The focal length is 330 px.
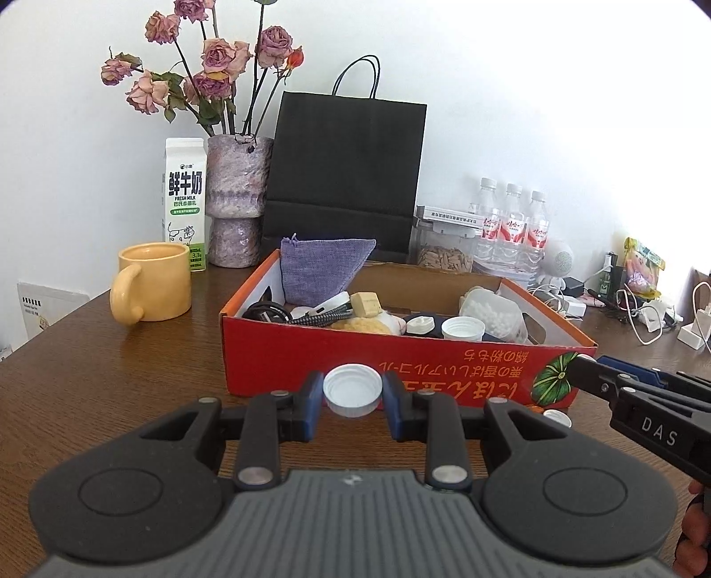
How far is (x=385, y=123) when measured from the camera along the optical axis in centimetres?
50.2

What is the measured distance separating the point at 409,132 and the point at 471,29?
356 millimetres

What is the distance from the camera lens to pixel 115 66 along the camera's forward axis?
364 millimetres

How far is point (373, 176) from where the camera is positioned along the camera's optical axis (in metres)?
0.530

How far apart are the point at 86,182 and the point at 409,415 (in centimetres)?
92.8

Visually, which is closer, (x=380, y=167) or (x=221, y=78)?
(x=221, y=78)

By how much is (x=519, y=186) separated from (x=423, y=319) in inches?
18.33

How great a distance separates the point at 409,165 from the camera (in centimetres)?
51.6

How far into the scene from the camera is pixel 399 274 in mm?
451

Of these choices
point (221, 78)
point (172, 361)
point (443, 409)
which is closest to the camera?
point (443, 409)

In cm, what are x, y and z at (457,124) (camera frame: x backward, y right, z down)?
(-59.4, 21.5, -35.5)

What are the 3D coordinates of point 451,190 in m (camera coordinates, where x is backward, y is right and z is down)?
(-0.640, 0.203, -0.219)

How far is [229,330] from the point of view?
227 mm

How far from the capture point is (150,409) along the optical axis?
21.3 centimetres

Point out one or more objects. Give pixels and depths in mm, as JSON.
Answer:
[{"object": "dark brown wood-grain table", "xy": [111, 391], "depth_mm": 217}]

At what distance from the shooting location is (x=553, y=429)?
7.2cm

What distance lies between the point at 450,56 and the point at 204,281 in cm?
65.7

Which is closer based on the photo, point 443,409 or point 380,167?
point 443,409
